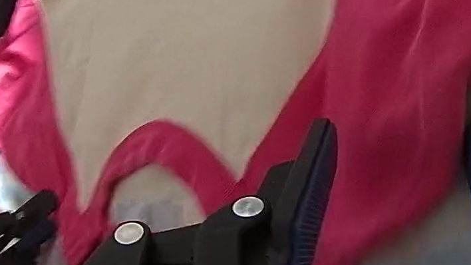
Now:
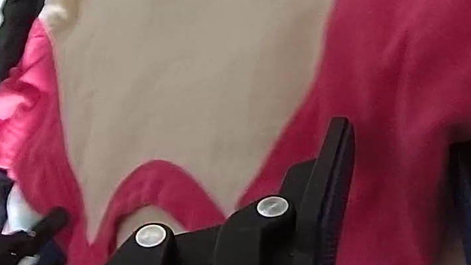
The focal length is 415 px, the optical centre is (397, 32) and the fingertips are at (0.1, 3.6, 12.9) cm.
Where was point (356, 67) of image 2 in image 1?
[371, 24]
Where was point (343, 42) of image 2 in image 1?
[357, 2]
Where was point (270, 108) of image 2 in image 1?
[283, 64]
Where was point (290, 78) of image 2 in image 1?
[302, 36]
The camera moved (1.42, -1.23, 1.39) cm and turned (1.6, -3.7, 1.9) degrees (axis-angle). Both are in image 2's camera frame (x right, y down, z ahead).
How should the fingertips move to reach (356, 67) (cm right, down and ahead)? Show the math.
Match in image 1: (371, 24)
Lens distortion: small
Corrected for the turn = (371, 24) rotated by (-1.6, 3.7, -1.9) degrees = (398, 36)
Disparity in x = 398 - 356 = 42 px
Pixels from centre = 398 - 397 = 1 px
Depth = (focal length * move right - pixels from centre * move ahead) / disparity = (415 * 1.42 - 1 * 1.39) / 42 = (589.3 - 1.39) / 42 = 587.91 / 42 = 14.0 cm
Right of the camera = (x - centre x) * depth / focal length = (356 - 397) * 14.0 / 415 = -1.4 cm
Down from the camera = (y - centre y) * depth / focal length = (67 - 32) * 14.0 / 415 = 1.2 cm
Offset = (right, down, depth) - fingertips = (-1.4, 1.2, 14.0) - (0.1, 3.6, 12.9) = (-1.5, -2.4, 1.1) cm
If I closed now, would that point be between the fingertips? no
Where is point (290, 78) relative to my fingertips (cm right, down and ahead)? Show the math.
Match in image 1: (302, 36)
Lens distortion: small
Corrected for the turn = (302, 36) rotated by (-1.6, 3.7, -1.9) degrees = (330, 50)
Disparity in x = 330 - 290 = 40 px
Pixels from centre = 330 - 397 = -67 px
Depth = (focal length * move right - pixels from centre * move ahead) / disparity = (415 * 1.42 - (-67) * 1.39) / 40 = (589.3 - (-93.13)) / 40 = 682.43 / 40 = 17.1 cm
Right of the camera = (x - centre x) * depth / focal length = (290 - 397) * 17.1 / 415 = -4.4 cm
Down from the camera = (y - centre y) * depth / focal length = (78 - 32) * 17.1 / 415 = 1.9 cm
Offset = (right, down, depth) - fingertips = (-4.4, 1.9, 17.1) - (0.1, 3.6, 12.9) = (-4.5, -1.7, 4.2) cm
If I closed now, would that point be between the fingertips? no
